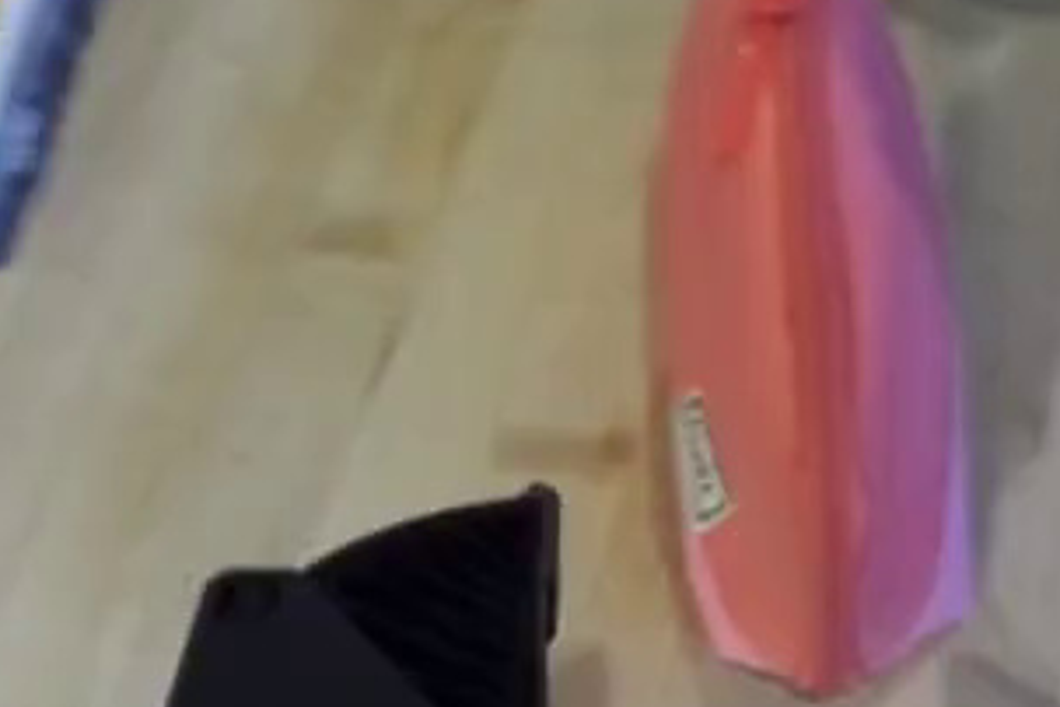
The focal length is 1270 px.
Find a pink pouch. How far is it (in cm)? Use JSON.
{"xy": [806, 327], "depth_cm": 31.7}
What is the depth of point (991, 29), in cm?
45.6
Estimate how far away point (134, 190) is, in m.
0.467
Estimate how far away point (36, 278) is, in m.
0.457
